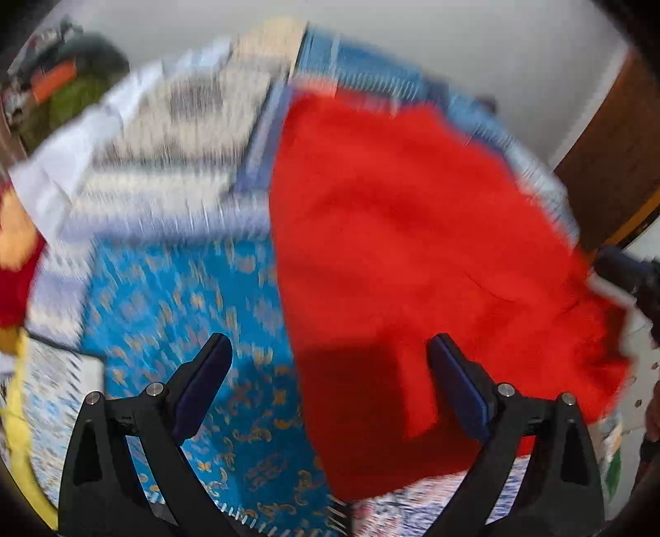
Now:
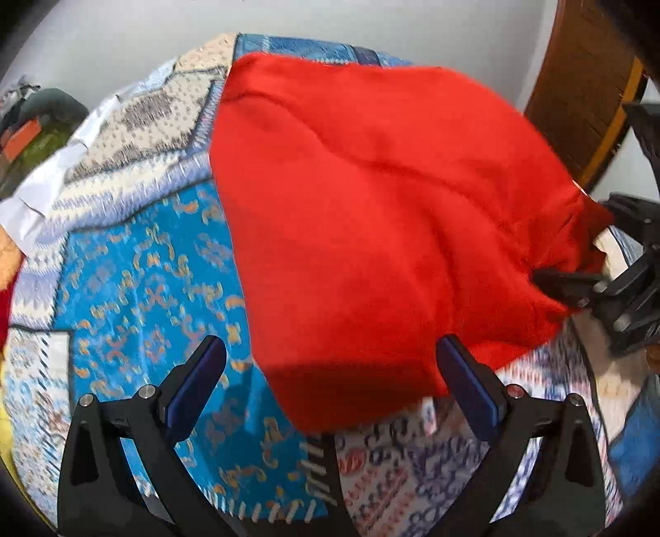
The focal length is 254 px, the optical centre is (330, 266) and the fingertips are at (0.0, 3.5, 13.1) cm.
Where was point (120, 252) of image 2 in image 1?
[159, 281]
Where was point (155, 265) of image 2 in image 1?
[198, 307]
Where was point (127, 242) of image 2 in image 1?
[168, 272]
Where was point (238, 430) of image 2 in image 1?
[277, 477]
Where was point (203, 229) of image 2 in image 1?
[257, 290]
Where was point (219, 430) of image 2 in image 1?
[261, 475]
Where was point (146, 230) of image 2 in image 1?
[189, 263]
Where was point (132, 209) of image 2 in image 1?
[176, 239]
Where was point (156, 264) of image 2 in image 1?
[199, 306]
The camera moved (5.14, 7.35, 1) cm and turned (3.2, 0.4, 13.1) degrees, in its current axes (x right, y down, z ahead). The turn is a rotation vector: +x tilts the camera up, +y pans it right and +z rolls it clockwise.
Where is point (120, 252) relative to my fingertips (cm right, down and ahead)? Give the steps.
Same point in image 1: (159, 281)
Lens distortion: too large to triangulate
Estimated depth ~ 18.2 cm
Right of the camera ~ -20.3 cm
Down from the camera ~ -1.3 cm
Offset = (right, down, depth) - fingertips = (-20.3, -1.3, 18.2) - (0.0, 3.5, 13.1) = (-20.3, -4.8, 5.1) cm
Would the fingertips close on that exact spot? no
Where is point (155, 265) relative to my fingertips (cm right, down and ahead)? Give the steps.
Same point in image 1: (198, 307)
Lens distortion: too large to triangulate
Estimated depth ~ 18.3 cm
Right of the camera ~ -15.3 cm
Down from the camera ~ 0.0 cm
Offset = (right, down, depth) - fingertips = (-15.3, 0.0, 18.3) - (0.0, 3.5, 13.1) = (-15.3, -3.5, 5.2) cm
Would the fingertips close on that exact spot? no
